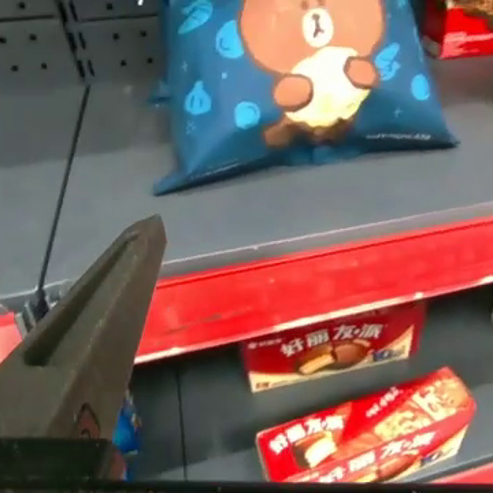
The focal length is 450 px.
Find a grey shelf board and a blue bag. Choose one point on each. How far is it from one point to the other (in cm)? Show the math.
Grey shelf board: pixel (274, 212), depth ≈ 26.6 cm
Blue bag: pixel (299, 84), depth ≈ 26.7 cm
Gap in the image plane ≈ 7.9 cm
Depth gap = 26.7 - 26.6 = 0.1 cm
Straight-line distance = √(gap in the image plane² + depth gap²) = √(7.9² + 0.1²) = 7.9 cm
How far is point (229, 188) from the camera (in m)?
0.29
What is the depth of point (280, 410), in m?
0.62
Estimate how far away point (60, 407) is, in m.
0.07
